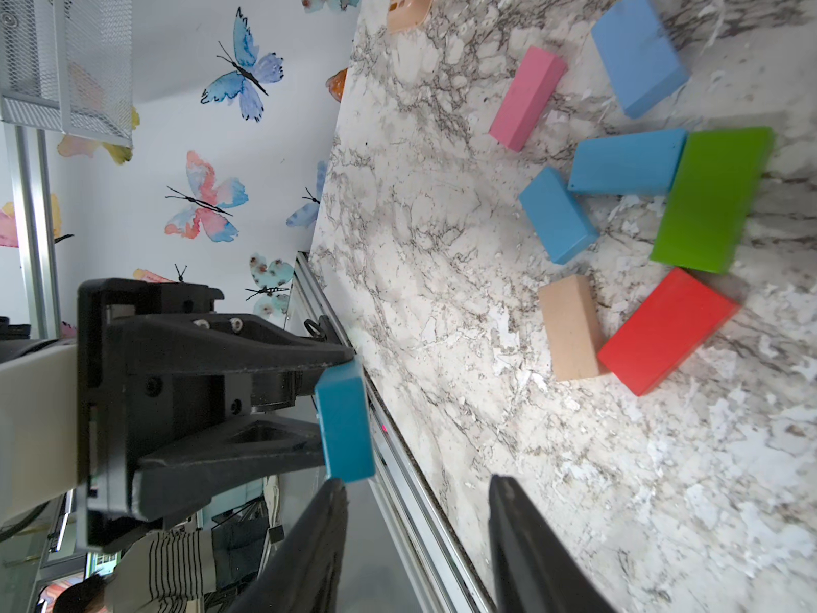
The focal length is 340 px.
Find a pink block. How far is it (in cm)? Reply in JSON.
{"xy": [526, 99], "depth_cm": 24.9}
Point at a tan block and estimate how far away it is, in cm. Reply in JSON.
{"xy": [573, 326], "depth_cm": 21.4}
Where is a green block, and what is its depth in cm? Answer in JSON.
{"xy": [713, 199], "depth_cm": 16.0}
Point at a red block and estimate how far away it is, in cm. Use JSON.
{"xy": [668, 331], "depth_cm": 17.3}
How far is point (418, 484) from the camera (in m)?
0.357
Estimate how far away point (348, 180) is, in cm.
53.8
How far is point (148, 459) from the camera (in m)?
0.122
